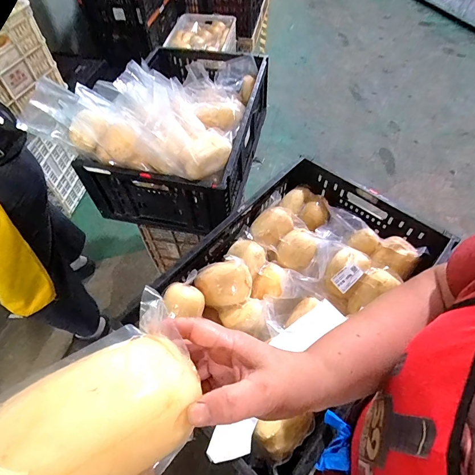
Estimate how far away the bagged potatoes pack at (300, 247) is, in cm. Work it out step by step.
Opposite edges: (253, 222), (325, 270)
True size: about 20.0 cm
Size in pixels = sqrt((325 - 253)^2 + (270 - 222)^2) = 87 px
Focal length: about 320 px
Depth = focal length * true size / size in pixels = 320 * 20.0 / 87 = 73.6 cm
